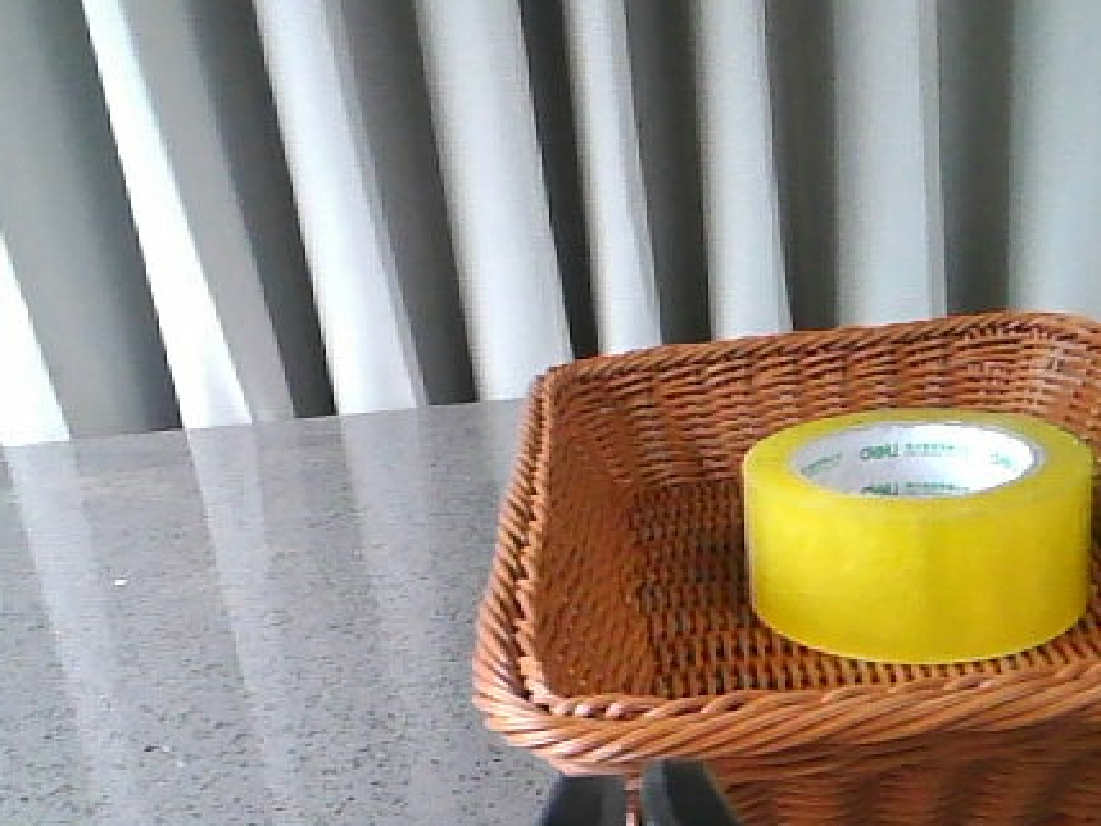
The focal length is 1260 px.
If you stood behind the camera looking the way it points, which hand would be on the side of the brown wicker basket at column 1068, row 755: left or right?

right

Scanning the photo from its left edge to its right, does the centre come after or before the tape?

before

